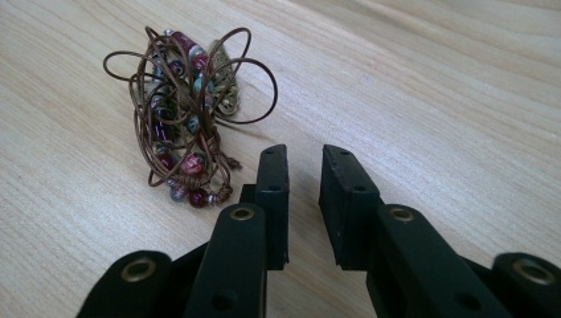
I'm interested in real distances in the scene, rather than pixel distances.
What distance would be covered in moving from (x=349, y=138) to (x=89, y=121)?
4.54 inches

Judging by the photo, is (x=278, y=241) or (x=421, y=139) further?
(x=421, y=139)

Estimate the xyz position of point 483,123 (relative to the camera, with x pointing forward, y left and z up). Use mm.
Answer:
(125, -89, 15)

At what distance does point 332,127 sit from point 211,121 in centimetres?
5.1

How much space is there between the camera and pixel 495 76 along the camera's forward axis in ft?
0.429

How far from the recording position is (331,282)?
10.9 cm

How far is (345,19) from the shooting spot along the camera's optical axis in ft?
0.457

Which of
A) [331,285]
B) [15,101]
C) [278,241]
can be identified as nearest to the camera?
[278,241]

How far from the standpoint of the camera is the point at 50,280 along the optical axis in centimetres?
11.0

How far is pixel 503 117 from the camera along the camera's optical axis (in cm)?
12.6

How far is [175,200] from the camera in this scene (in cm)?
11.3

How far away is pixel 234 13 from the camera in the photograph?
0.141 metres

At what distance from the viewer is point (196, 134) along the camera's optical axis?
0.372 feet

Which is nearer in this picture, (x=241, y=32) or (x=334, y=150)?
(x=334, y=150)

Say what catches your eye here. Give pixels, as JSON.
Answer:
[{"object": "tangled brown-cord bracelet", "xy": [188, 113]}]

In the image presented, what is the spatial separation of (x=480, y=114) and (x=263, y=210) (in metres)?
0.111

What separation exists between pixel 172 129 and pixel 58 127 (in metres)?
0.057

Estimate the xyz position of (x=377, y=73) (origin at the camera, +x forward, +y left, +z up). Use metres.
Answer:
(0.131, -0.045, 0.039)
